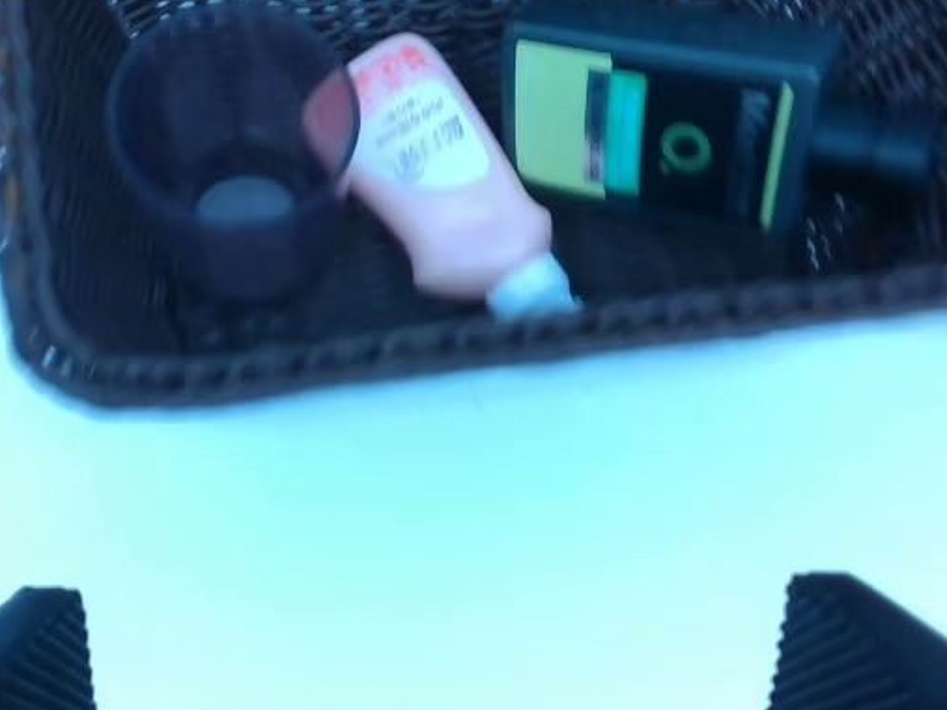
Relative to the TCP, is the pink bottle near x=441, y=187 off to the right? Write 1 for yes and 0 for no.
1
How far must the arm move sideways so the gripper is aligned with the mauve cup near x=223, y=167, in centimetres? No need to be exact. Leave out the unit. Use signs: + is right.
-7
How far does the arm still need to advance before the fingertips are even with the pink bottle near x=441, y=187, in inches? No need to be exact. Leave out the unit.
10
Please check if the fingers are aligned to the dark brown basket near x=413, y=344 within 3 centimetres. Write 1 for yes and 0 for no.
0
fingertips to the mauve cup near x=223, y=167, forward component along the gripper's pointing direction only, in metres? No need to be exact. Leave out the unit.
0.30
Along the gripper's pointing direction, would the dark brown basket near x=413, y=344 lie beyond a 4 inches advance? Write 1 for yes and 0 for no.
1
